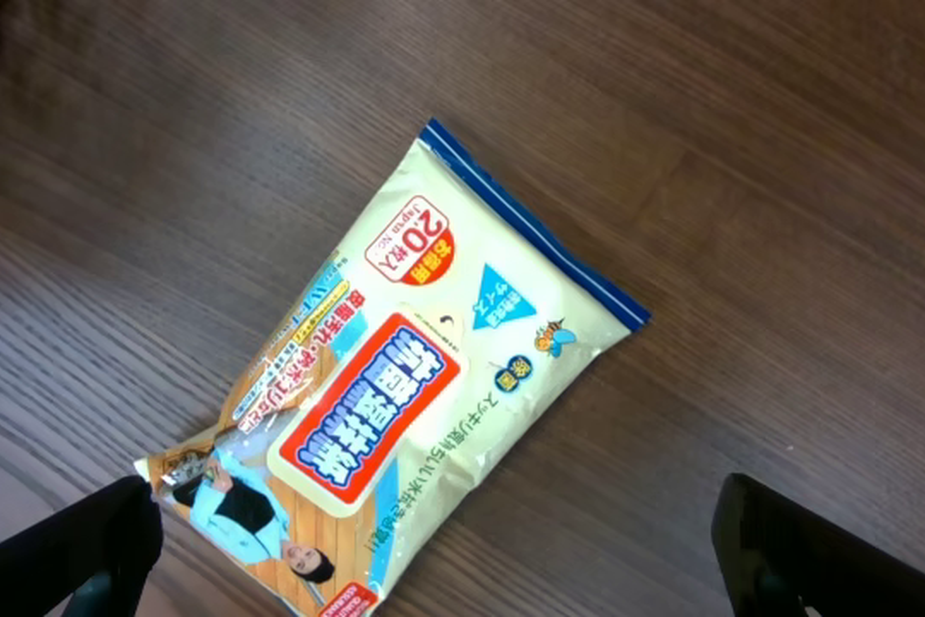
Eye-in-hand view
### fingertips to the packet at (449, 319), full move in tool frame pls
right by 0.6 centimetres, then down by 4.4 centimetres, then forward by 15.6 centimetres

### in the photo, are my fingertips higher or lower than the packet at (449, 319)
lower

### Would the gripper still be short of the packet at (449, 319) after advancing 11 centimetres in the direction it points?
yep

